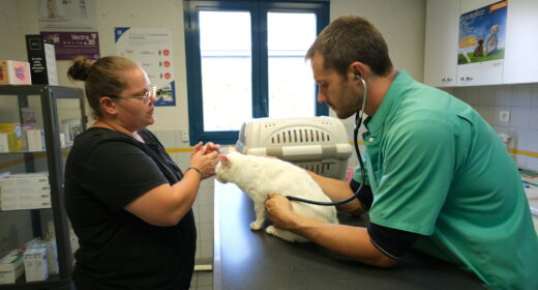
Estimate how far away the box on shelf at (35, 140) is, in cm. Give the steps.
Opposite edges: (35, 128), (35, 152)
Physical size ≈ 15.0 cm
Size in pixels = 152 - 128 = 24 px
Focal length ≈ 340 px
Depth = focal length * physical size / size in pixels = 340 * 15.0 / 24 = 212.5 cm
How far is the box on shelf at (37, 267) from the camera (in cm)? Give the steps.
Opposite edges: (35, 248), (35, 281)
Physical size ≈ 22.2 cm
Size in pixels = 281 - 248 = 33 px
Depth = focal length * physical size / size in pixels = 340 * 22.2 / 33 = 228.7 cm
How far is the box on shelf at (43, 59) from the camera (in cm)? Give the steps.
Opposite edges: (39, 34), (44, 84)
Physical size ≈ 31.9 cm
Size in pixels = sqrt((44 - 39)^2 + (84 - 34)^2) = 50 px
Depth = focal length * physical size / size in pixels = 340 * 31.9 / 50 = 216.9 cm
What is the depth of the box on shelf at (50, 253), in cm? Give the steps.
Opposite edges: (51, 238), (51, 274)
Physical size ≈ 24.9 cm
Size in pixels = 274 - 238 = 36 px
Depth = focal length * physical size / size in pixels = 340 * 24.9 / 36 = 235.2 cm
